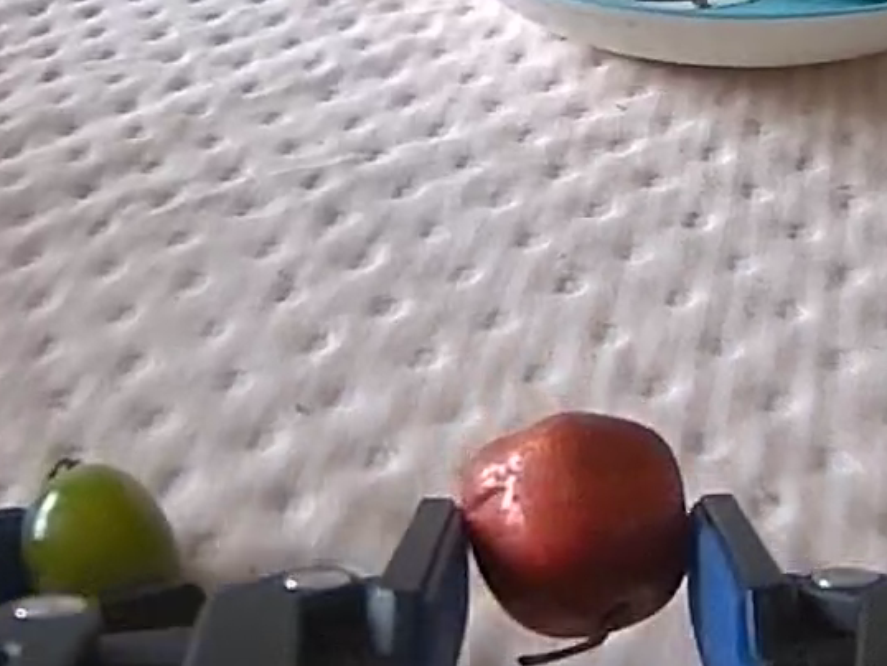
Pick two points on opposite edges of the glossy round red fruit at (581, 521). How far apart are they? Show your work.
True span ≈ 2.5 cm
Opposite edges: (535, 420), (629, 627)
Span in the image = √((629 - 535)² + (627 - 420)²) = 227 px
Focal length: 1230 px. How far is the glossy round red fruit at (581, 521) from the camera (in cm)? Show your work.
Distance = focal length × true span / span in the image = 1230 × 2.5 / 227 = 13.5 cm
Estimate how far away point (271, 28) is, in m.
0.394
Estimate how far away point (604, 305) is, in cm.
27.3
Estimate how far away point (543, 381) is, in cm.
25.3
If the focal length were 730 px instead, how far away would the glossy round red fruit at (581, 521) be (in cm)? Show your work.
Distance = focal length × true span / span in the image = 730 × 2.5 / 227 = 8.0 cm
